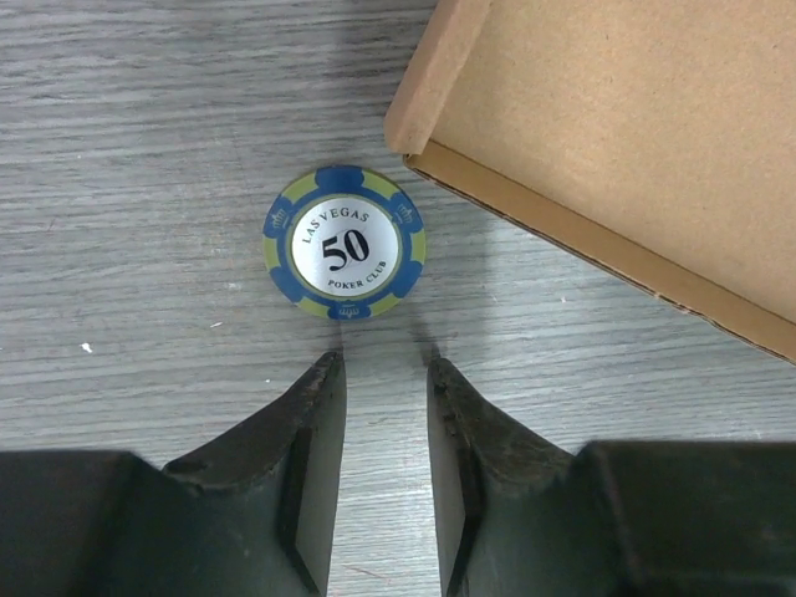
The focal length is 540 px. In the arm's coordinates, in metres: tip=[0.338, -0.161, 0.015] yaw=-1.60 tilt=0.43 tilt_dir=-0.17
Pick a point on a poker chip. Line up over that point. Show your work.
Poker chip: pixel (343, 245)
Going straight down, the gripper lands at: (383, 362)
Gap right in the picture ~ -0.010 m
Gap up in the picture ~ 0.036 m
Picture right, in the arm's axes = (cos(yaw), sin(yaw)) = (cos(-1.60), sin(-1.60)) = (-0.029, -1.000)
Picture up, in the arm's axes = (-sin(yaw), cos(yaw)) = (1.000, -0.029)
Move = gap right * picture right + gap up * picture up = -0.010 * (-0.029, -1.000) + 0.036 * (1.000, -0.029) = (0.036, 0.009) m
Target = tip + move = (0.338, -0.161) + (0.036, 0.009) = (0.374, -0.152) m
Length of the move = sqrt(0.036**2 + 0.009**2) = 0.037 m
Already lined up (within 0.02 m)? 0.037 >= 0.02, so no
